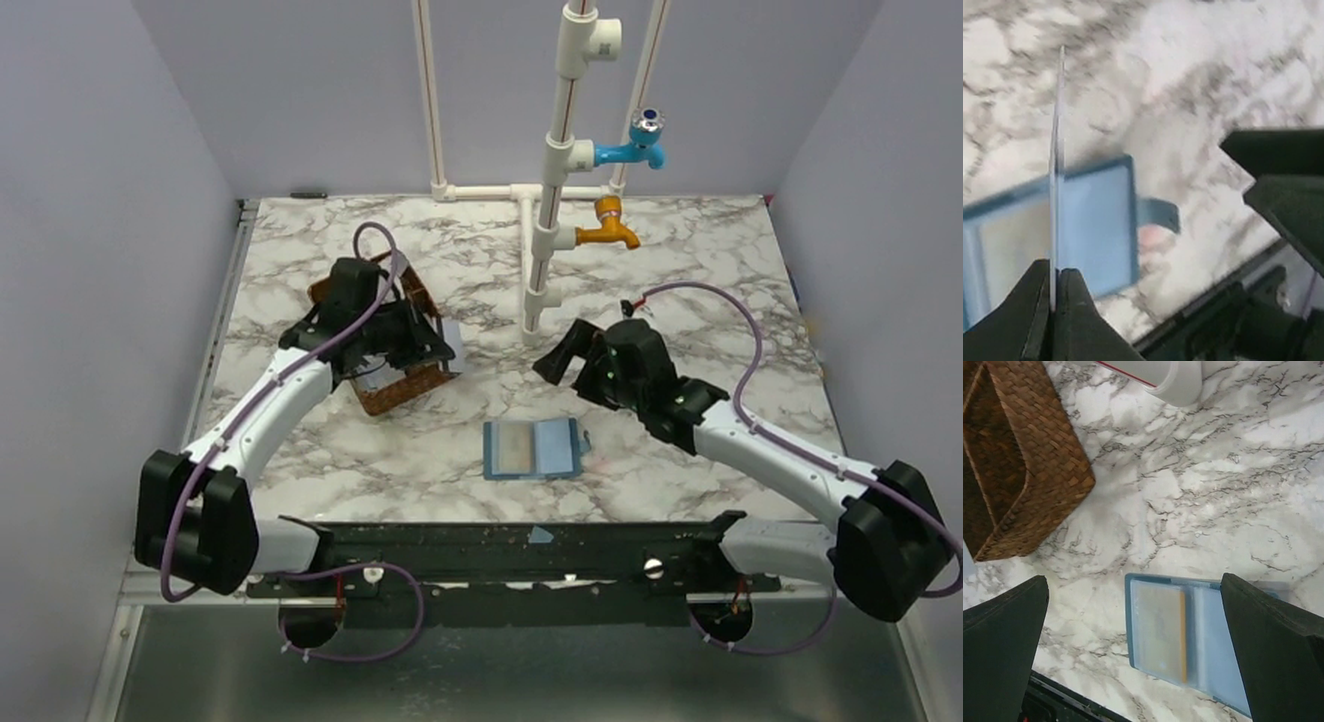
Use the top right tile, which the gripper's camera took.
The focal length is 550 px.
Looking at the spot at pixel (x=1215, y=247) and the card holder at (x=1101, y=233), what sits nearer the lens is the card holder at (x=1101, y=233).
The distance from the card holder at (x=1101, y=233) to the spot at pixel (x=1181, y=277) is 15 centimetres.
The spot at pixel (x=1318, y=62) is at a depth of 65 centimetres.
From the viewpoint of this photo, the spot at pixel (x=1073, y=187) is 36 centimetres away.
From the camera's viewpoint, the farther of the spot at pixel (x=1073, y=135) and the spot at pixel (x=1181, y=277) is the spot at pixel (x=1181, y=277).
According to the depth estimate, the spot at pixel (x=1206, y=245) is 54 centimetres from the camera.
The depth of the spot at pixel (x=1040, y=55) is 33 centimetres.
